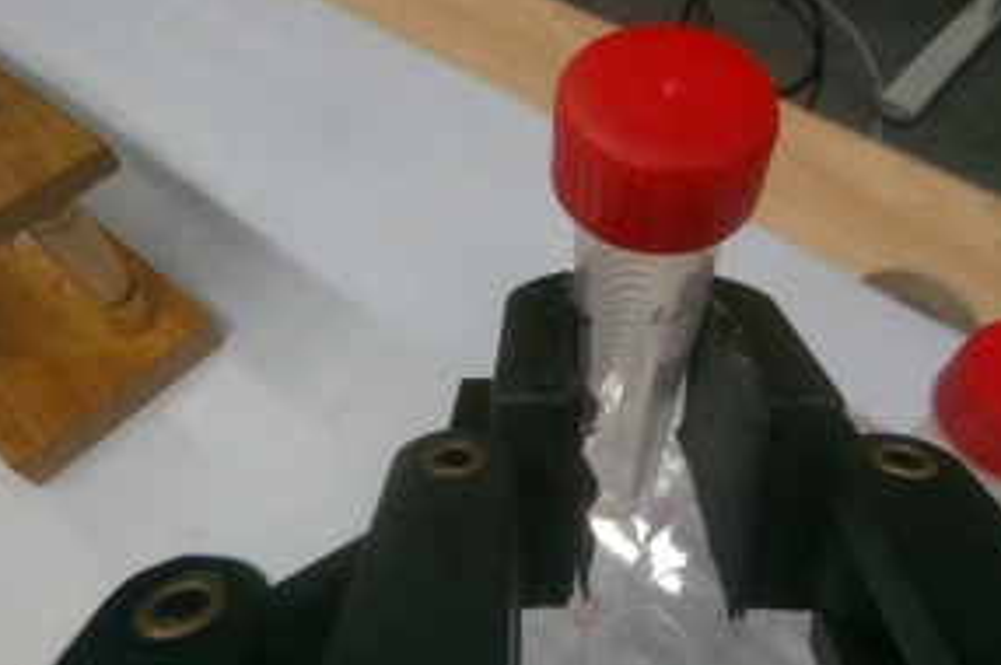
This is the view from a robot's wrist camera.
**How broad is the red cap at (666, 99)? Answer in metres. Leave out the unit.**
0.016

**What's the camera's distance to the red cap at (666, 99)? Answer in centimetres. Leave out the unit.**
5.6

